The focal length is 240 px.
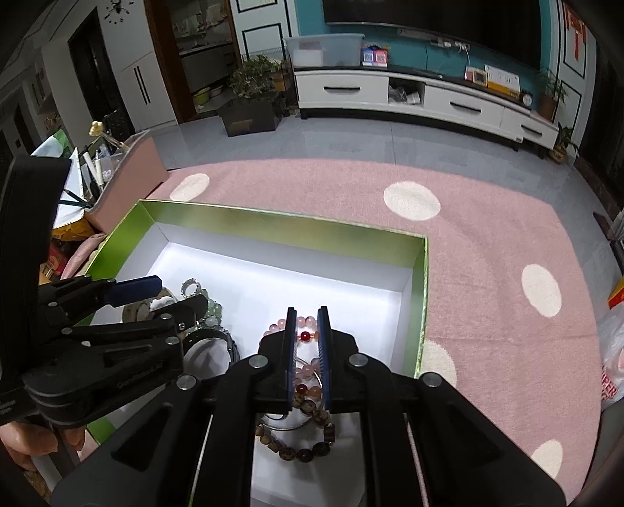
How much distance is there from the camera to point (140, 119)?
78.26 inches

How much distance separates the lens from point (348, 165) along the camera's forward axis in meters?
0.316

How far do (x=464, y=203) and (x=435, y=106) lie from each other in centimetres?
142.2

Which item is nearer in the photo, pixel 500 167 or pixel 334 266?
pixel 334 266

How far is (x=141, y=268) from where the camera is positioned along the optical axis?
22.6cm

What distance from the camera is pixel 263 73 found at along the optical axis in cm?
134.8

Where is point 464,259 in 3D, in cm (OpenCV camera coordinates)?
(15.9, 0.6, 20.9)

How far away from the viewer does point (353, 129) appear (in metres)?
1.362

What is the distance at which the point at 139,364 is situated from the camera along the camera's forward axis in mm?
74

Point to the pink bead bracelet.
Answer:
(308, 324)

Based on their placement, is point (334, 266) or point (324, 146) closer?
point (334, 266)

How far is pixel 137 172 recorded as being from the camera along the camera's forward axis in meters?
0.313

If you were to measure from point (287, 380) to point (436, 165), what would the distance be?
4.328 ft

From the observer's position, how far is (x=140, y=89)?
1658 millimetres

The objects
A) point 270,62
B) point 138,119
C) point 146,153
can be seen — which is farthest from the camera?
point 138,119

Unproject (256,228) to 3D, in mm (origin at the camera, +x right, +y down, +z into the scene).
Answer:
(-41, -19, 185)

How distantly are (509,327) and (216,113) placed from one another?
2.630 metres

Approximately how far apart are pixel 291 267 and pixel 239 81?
1781 millimetres
